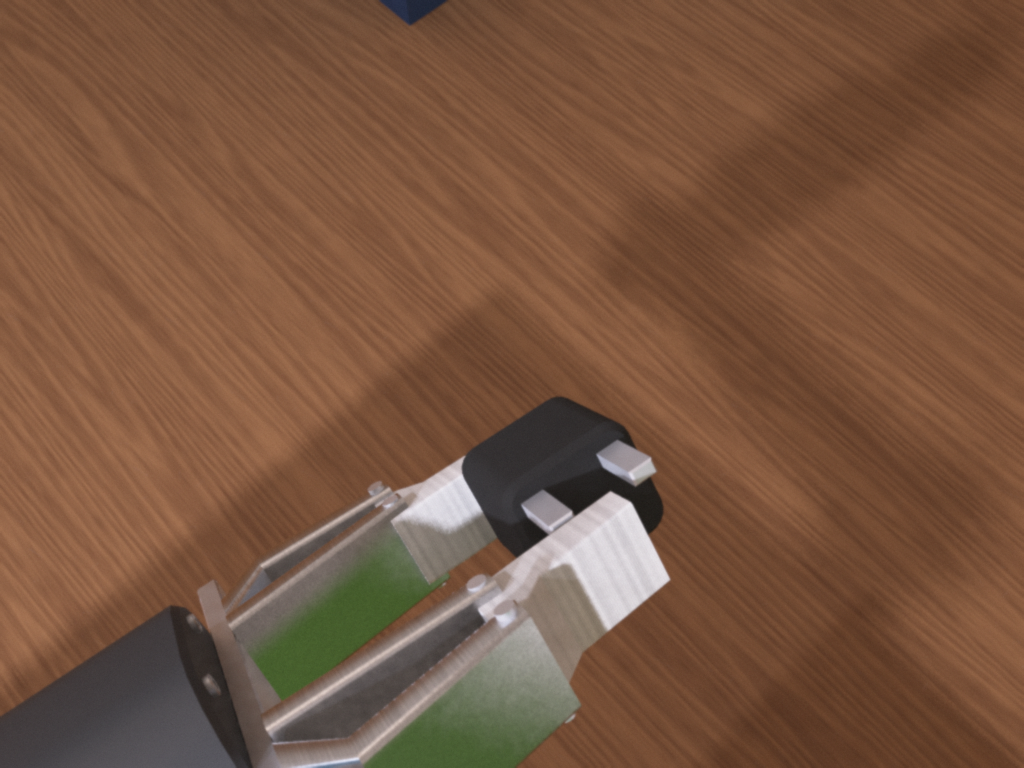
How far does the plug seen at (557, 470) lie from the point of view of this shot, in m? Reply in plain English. About 0.239 meters from the camera.
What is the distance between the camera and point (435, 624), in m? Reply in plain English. Roughly 0.204 meters.
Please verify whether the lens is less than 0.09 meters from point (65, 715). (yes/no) No.
